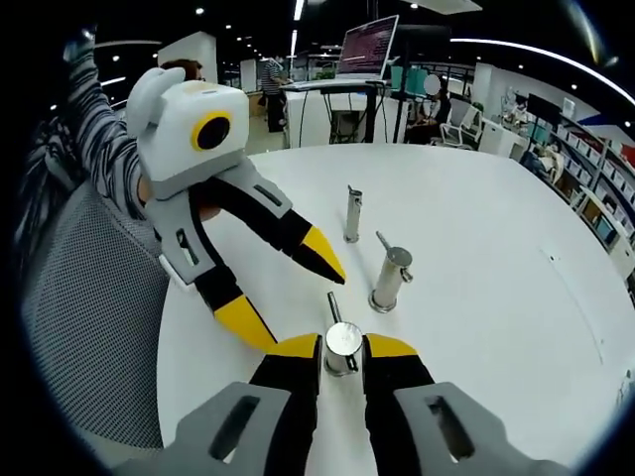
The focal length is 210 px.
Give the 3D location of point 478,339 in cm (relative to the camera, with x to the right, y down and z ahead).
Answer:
(14.4, 9.4, 15.0)

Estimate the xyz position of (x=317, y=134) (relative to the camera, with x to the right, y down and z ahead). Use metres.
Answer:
(-0.111, -0.999, 1.759)

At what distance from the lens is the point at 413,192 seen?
33.1 cm

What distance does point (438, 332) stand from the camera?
6.34 inches

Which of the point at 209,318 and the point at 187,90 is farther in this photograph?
the point at 209,318

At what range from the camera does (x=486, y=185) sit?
0.385m

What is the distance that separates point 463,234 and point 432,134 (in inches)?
84.28

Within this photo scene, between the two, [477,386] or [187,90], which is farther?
[477,386]

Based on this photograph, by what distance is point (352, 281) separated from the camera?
0.206 metres

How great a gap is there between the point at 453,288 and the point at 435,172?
0.309 meters

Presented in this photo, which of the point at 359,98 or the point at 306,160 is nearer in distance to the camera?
the point at 306,160

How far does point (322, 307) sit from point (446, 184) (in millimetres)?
347

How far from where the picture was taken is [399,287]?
15.7 centimetres

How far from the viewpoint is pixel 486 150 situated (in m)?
2.310

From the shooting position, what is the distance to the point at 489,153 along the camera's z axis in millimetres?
2272

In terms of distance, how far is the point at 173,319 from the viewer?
0.162m

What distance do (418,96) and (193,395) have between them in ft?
6.298

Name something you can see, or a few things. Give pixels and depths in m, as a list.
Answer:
- pin (343,337): 0.107 m
